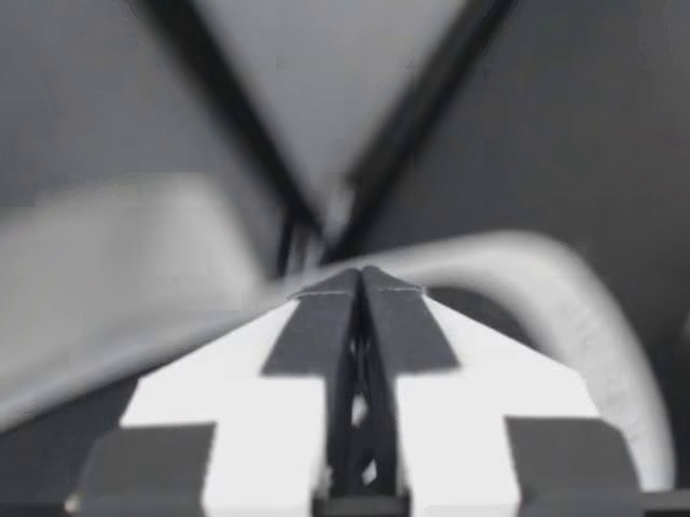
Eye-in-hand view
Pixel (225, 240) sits 240 mm from the camera.
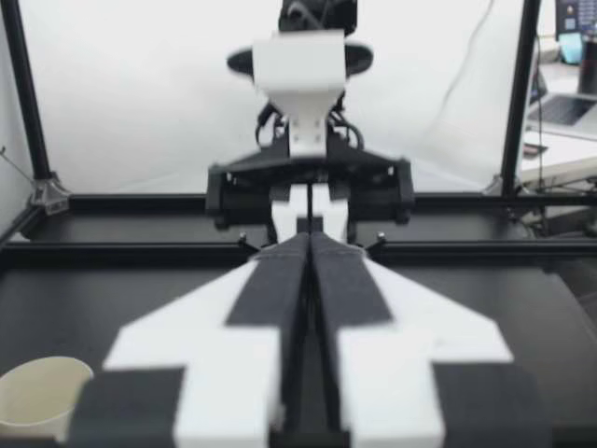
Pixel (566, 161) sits 1001 mm from the camera.
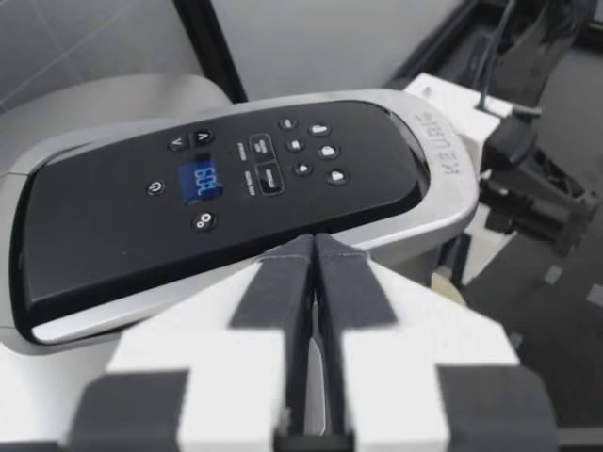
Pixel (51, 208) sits 264 mm from the camera.
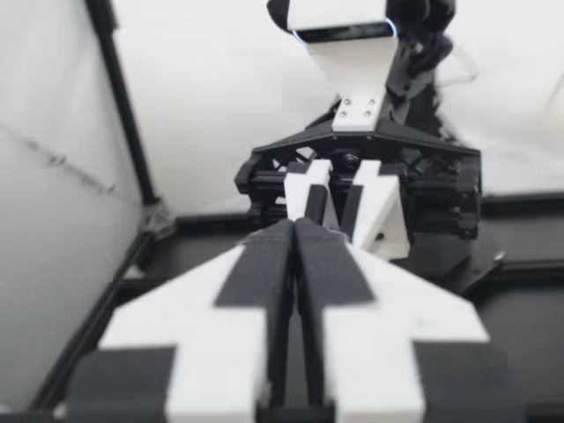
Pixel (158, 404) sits 54 mm from the camera.
